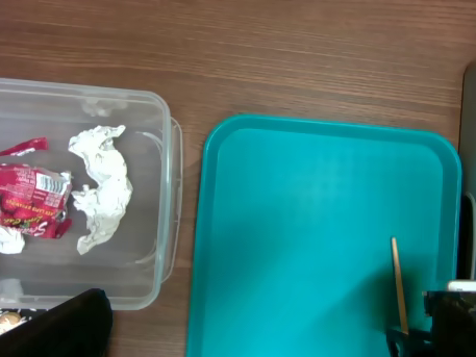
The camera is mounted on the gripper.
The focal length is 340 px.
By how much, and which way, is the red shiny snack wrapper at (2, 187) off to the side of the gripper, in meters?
left: 0.279 meters

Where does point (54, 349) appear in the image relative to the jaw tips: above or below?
below

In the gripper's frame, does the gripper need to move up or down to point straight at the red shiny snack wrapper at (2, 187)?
down

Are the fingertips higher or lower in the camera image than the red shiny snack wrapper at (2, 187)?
lower

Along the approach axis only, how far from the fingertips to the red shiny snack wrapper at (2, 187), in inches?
approximately 9.4 inches

